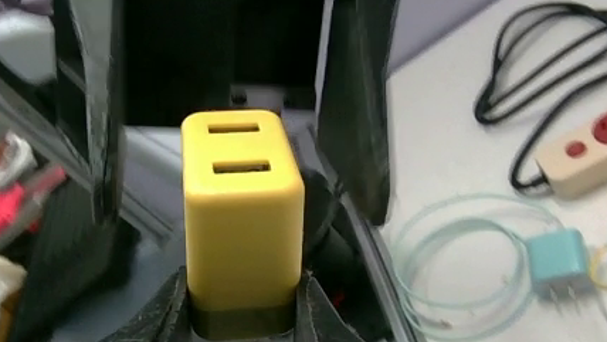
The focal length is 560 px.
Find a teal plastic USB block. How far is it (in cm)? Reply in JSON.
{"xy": [558, 254], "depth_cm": 43.4}
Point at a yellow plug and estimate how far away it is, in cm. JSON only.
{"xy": [243, 178], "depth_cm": 11.9}
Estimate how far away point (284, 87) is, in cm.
21.5
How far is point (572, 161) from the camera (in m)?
0.47
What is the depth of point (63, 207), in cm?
117.5
